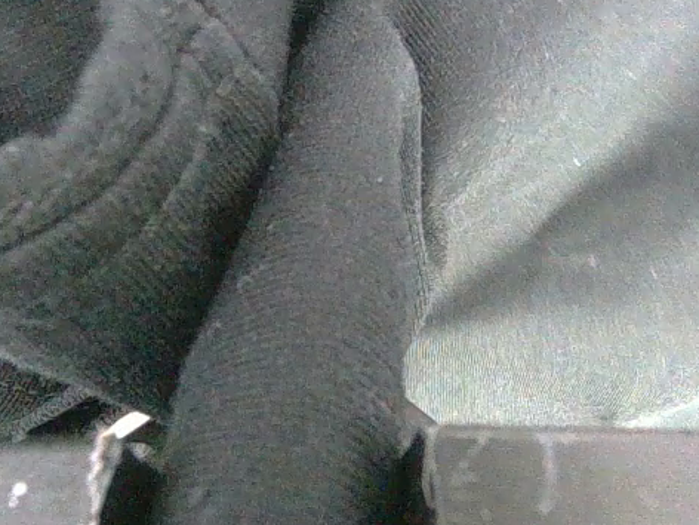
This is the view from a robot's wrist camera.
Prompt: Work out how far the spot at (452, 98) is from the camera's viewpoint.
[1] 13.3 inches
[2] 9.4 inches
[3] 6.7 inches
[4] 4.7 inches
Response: [4] 4.7 inches

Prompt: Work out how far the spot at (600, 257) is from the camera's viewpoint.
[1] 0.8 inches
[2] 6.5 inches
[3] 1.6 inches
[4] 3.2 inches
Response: [2] 6.5 inches

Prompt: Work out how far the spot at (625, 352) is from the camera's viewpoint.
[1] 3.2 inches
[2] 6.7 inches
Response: [2] 6.7 inches

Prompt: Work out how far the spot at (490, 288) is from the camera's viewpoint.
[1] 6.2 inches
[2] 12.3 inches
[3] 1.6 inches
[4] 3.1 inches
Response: [1] 6.2 inches

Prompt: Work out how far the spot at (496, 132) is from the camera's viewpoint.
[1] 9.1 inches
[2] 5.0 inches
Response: [2] 5.0 inches

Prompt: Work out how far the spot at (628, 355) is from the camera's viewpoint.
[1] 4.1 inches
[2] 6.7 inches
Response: [2] 6.7 inches

